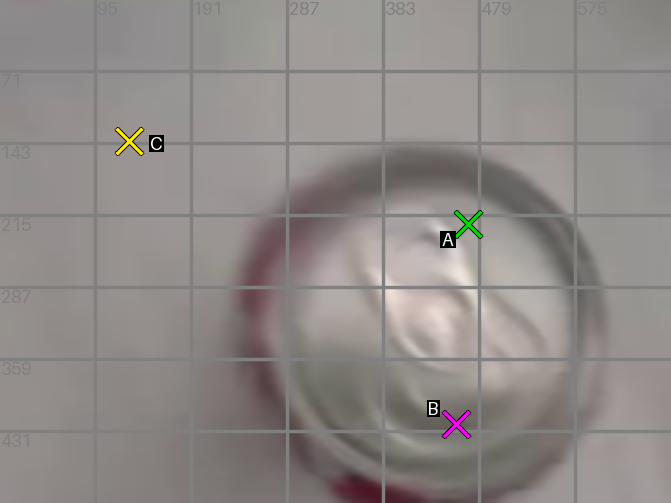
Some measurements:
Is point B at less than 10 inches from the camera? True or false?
True
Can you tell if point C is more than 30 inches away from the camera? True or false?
False
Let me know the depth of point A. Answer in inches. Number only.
6.6
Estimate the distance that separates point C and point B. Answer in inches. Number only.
6.4
